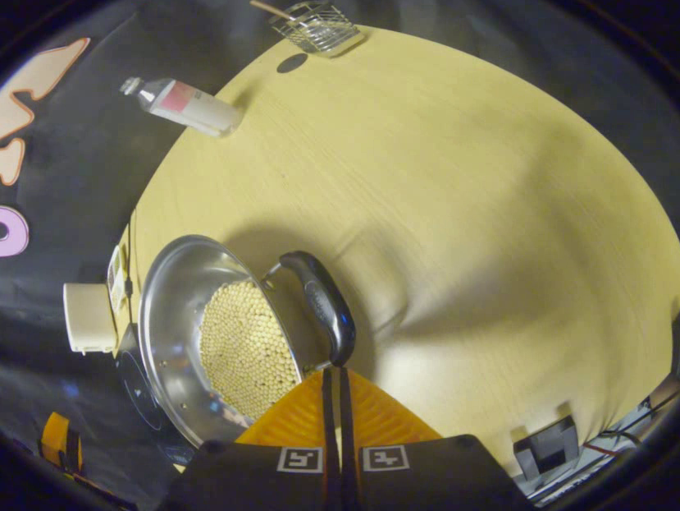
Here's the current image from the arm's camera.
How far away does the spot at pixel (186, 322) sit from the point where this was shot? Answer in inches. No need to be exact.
In camera coordinates, the spot at pixel (186, 322) has a depth of 11in.
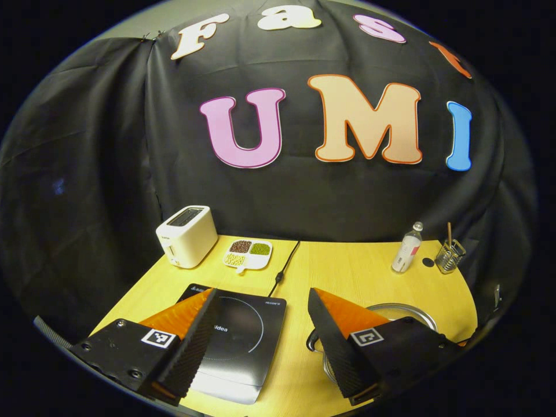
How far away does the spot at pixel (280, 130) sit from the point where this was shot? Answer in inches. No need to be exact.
In camera coordinates, the spot at pixel (280, 130) has a depth of 19in.
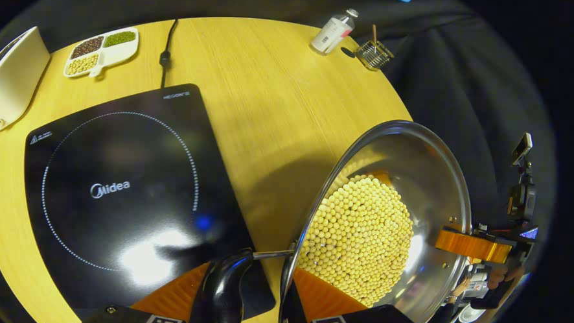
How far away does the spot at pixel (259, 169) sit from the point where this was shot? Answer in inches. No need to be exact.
In camera coordinates, the spot at pixel (259, 169) has a depth of 7in.
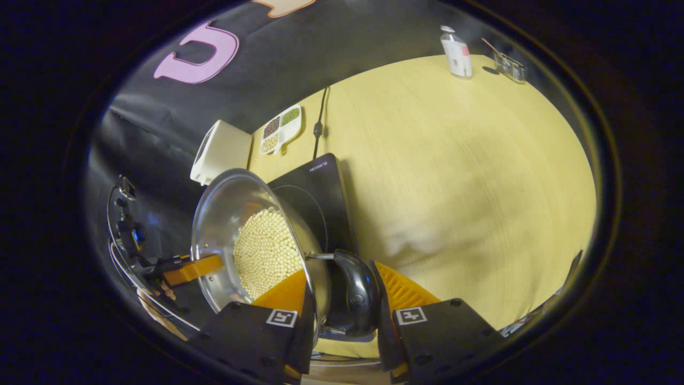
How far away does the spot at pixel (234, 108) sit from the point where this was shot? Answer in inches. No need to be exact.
In camera coordinates, the spot at pixel (234, 108) has a depth of 16in.
